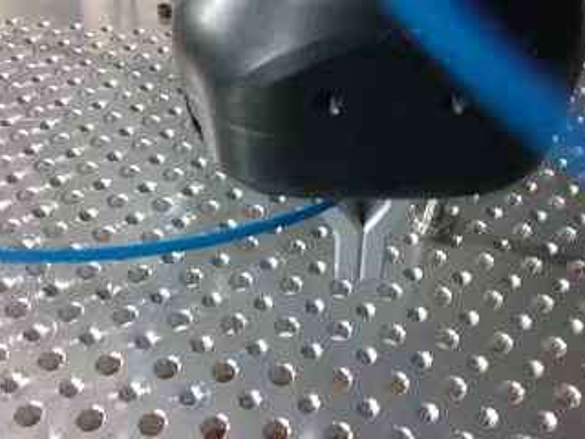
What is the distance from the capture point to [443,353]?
20.0 centimetres

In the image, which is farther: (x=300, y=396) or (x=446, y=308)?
(x=446, y=308)

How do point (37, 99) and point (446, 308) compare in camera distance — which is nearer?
point (446, 308)

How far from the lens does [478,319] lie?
0.693 ft

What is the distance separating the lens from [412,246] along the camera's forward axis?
236mm

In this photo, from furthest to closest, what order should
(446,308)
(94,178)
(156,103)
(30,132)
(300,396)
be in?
(156,103) > (30,132) > (94,178) > (446,308) > (300,396)

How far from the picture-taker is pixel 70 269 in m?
0.223

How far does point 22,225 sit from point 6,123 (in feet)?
0.261

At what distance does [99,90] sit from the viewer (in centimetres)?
31.0

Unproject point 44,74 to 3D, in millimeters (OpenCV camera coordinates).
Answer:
(-138, -81, 321)

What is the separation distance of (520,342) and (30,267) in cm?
19.1

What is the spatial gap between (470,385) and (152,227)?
14.2 centimetres

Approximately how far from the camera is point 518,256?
234mm

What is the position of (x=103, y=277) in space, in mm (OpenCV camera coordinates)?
(-74, 23, 221)

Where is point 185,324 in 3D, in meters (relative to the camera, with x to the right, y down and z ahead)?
(-0.040, 0.040, 0.211)

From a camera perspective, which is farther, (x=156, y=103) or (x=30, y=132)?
(x=156, y=103)

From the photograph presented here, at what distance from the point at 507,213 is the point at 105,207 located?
0.180m

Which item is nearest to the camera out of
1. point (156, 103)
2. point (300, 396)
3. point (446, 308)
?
point (300, 396)

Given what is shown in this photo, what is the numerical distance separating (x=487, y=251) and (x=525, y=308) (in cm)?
3.0

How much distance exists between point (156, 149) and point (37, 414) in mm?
137

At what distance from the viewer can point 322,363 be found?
0.197m

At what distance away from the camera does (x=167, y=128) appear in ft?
0.946

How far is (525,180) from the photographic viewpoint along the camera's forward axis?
266 millimetres
